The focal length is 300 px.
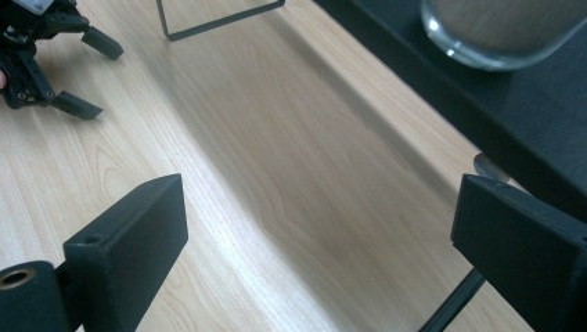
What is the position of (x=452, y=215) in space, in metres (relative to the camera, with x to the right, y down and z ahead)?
(0.171, 0.053, 0.322)

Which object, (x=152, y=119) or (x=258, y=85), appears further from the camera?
(x=258, y=85)

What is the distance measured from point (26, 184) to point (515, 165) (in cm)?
35.9

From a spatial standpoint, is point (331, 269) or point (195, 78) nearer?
point (331, 269)

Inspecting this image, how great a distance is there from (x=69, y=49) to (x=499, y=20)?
429mm

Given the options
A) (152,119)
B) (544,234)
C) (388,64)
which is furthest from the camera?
(152,119)

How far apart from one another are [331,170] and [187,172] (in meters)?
0.149

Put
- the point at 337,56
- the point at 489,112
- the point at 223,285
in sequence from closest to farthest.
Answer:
the point at 489,112, the point at 223,285, the point at 337,56

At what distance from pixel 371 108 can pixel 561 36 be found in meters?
0.286

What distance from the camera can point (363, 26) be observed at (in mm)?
130

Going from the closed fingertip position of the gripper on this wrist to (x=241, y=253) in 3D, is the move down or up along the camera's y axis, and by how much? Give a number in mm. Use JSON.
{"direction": "down", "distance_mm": 73}

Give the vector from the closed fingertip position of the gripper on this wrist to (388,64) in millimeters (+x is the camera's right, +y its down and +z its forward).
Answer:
(32, -50, 16)

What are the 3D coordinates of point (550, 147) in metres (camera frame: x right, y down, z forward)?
(0.087, -0.006, 0.101)

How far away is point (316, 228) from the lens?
29.1 centimetres

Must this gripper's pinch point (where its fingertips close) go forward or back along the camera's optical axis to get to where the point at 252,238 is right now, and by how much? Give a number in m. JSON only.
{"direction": "forward", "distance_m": 0.165}

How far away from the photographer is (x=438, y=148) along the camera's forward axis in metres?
0.364

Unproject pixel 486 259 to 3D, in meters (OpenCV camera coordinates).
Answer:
(0.050, 0.024, 0.077)

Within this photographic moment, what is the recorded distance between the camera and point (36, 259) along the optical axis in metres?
0.242

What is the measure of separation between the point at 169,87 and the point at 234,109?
3.17 inches

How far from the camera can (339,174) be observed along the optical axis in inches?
12.79

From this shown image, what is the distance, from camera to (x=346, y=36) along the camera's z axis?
44.3 centimetres

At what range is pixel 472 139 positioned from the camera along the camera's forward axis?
113 mm

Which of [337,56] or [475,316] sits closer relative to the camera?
[475,316]

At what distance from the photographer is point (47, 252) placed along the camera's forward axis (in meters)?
0.246

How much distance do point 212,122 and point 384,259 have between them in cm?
22.8

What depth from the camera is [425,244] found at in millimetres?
301

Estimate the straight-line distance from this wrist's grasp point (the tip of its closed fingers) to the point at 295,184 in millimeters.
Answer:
199
